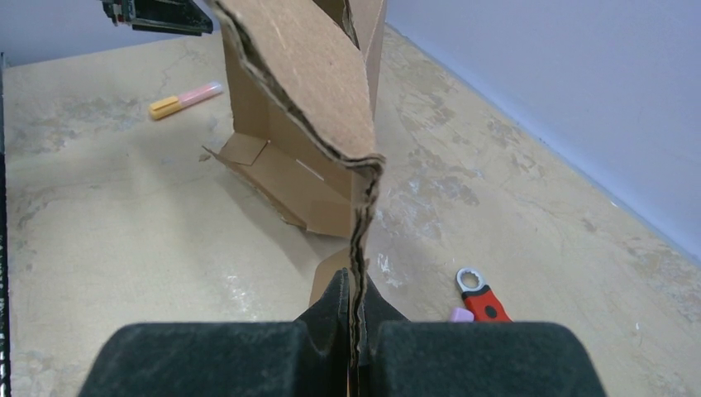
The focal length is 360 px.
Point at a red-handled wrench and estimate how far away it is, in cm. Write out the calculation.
Pixel: (483, 303)
Opposite edges: (466, 308), (492, 291)
Span in the image = sqrt((492 - 466)**2 + (308 - 291)**2) = 31 px
Physical span ~ 3.5 cm
Depth = focal length * physical span / span in the image = 360 * 3.5 / 31 = 40.6 cm
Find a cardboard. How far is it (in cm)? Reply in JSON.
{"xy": [298, 65], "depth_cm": 6.7}
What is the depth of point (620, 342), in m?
0.376
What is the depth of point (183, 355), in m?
0.032
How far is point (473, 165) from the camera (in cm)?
53.2
